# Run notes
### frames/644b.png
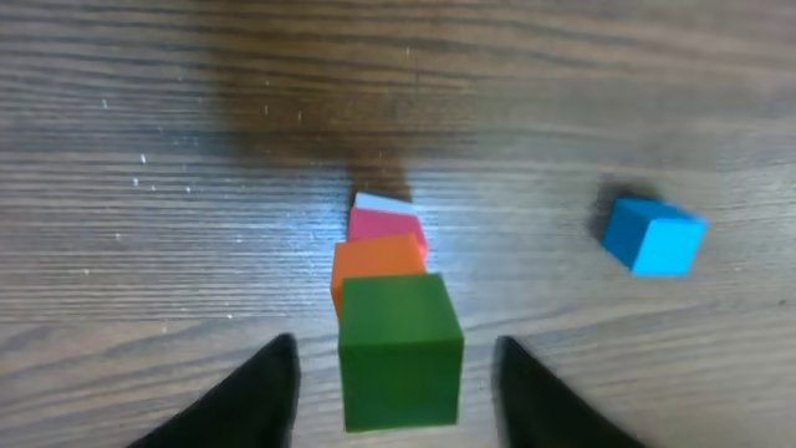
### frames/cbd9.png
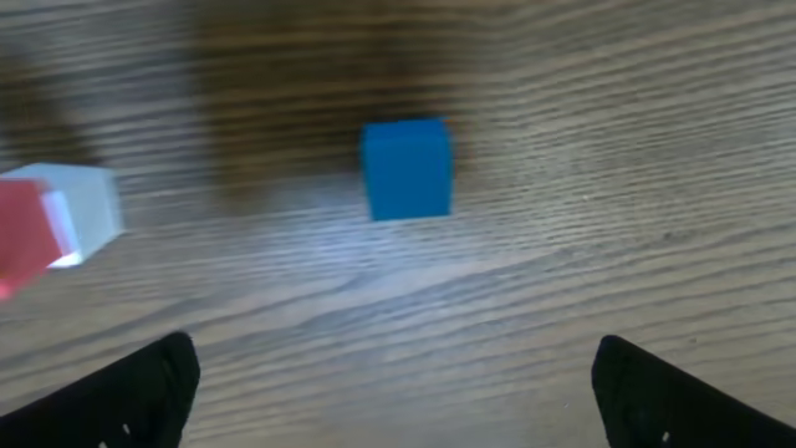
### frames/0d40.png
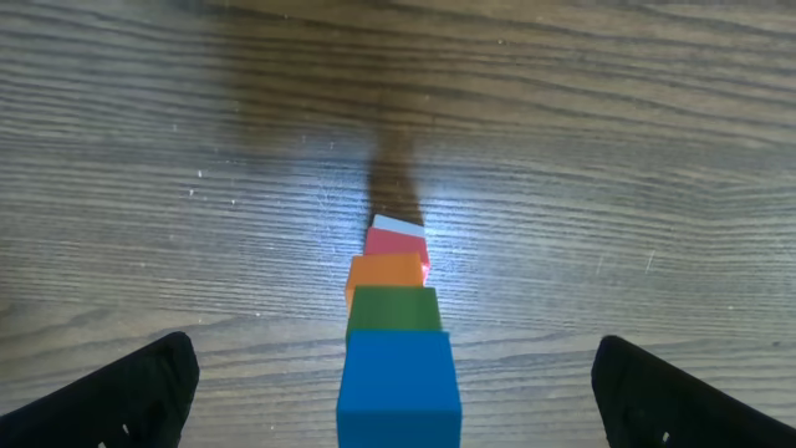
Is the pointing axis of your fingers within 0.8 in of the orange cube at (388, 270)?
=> Yes.
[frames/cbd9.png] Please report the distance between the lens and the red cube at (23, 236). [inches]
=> 4.5
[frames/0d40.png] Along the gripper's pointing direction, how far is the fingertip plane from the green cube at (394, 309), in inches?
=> 0.9
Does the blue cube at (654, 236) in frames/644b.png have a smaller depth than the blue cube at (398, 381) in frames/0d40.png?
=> No.
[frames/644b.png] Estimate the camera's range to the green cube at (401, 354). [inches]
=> 3.3
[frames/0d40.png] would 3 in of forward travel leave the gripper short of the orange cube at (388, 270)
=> No.
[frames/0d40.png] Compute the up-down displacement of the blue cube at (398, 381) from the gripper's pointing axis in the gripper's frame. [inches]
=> 0.3 down
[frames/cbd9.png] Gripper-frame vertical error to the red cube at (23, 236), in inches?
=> 0.7 up
